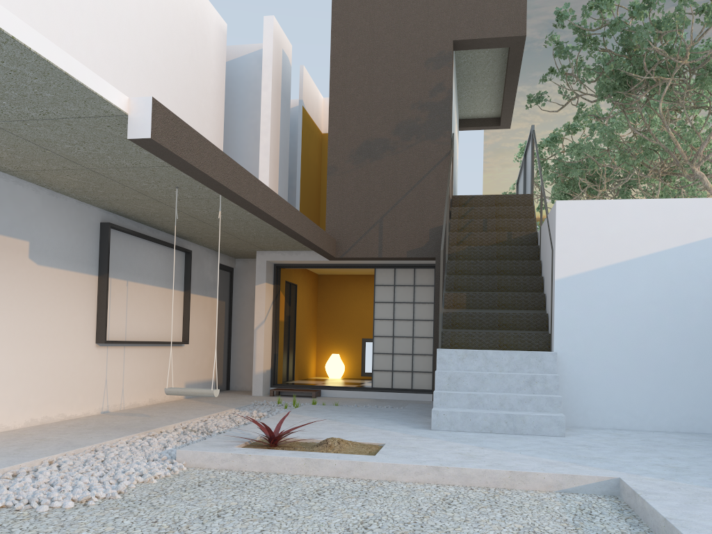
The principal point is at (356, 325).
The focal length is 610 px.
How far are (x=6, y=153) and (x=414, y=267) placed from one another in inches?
231

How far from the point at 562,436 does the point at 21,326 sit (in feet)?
15.9

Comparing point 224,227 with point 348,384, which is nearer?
point 224,227

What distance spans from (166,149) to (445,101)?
18.3 ft

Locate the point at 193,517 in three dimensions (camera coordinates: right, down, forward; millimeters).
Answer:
(-799, 948, 3020)

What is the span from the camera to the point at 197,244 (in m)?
8.79

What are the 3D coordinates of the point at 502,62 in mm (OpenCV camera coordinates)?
(2276, -4075, 9545)

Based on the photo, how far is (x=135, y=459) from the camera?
4.30m

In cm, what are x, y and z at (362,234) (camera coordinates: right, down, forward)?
(9, -128, 868)

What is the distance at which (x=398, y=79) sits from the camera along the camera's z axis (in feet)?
28.4

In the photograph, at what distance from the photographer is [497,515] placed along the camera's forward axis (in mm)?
3197

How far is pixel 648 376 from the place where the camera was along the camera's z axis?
5922mm

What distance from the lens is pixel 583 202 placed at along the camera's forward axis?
20.0 feet

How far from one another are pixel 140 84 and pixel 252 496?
5.69m

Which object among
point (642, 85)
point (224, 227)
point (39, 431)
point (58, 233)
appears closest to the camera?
point (39, 431)

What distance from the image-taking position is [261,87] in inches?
369

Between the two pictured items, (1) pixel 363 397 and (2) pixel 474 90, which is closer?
(1) pixel 363 397

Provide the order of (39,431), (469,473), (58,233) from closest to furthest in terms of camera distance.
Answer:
(469,473) < (39,431) < (58,233)

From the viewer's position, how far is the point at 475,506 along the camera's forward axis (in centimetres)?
337

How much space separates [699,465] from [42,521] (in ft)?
13.1

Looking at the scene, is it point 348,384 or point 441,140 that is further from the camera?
point 348,384

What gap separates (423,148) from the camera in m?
8.56

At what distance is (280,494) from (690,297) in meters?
4.50
